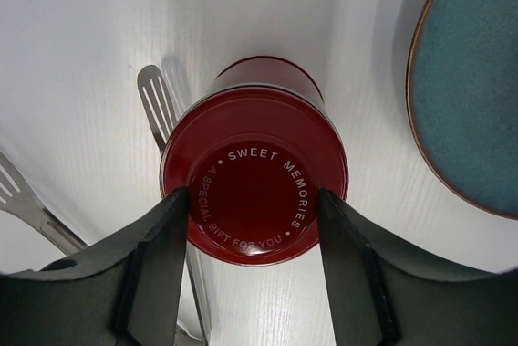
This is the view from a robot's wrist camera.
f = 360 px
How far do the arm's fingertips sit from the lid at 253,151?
Around 1.0 in, I'd say.
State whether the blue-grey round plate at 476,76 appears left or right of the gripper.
Should be right.
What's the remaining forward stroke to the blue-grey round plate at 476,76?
That'd be 3.9 in.
